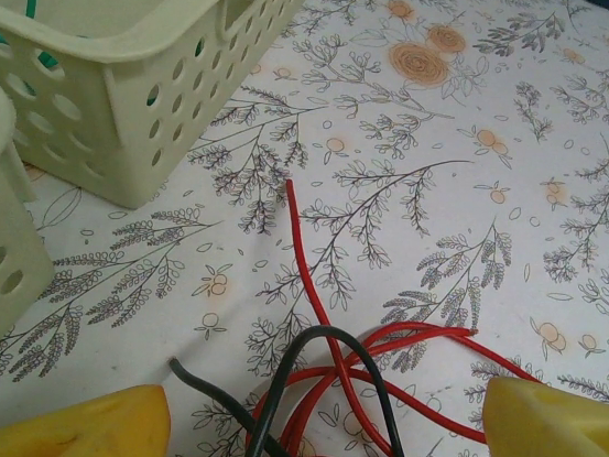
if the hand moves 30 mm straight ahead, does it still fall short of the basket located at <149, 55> yes
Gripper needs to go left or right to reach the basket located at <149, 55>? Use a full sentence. Measured against the claw, the basket located at <149, 55> lies left.
